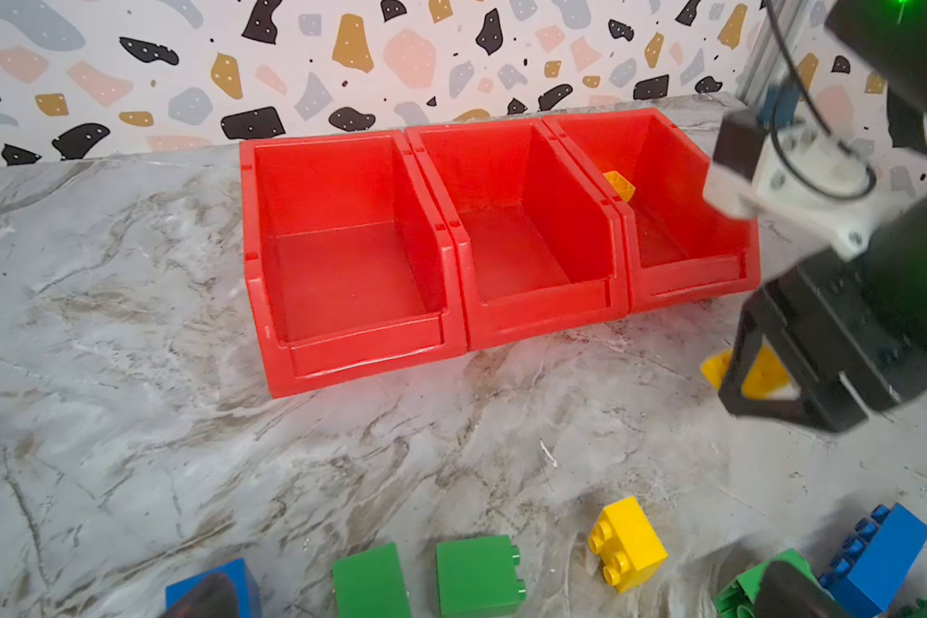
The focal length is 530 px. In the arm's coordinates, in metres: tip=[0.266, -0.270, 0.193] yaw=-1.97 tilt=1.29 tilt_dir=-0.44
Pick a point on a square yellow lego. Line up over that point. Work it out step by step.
Square yellow lego: at (622, 540)
Where the gripper would land: below the picture
Gap right in the picture ≈ 0.085 m
Gap up in the picture ≈ 0.082 m
Picture right, in the arm's axes = (cos(yaw), sin(yaw)) = (cos(-1.97), sin(-1.97)) = (-0.389, -0.921)
Picture up, in the arm's axes = (-sin(yaw), cos(yaw)) = (0.921, -0.389)
Move = gap right × picture right + gap up × picture up = 0.085 × (-0.389, -0.921) + 0.082 × (0.921, -0.389) = (0.042, -0.110) m
New position = tip + move = (0.266, -0.270) + (0.042, -0.110) = (0.308, -0.380) m
Length of the move = √(0.042² + (-0.110)²) = 0.118 m
Lined up before moving (within 0.02 m)? 0.118 ≥ 0.02, so no
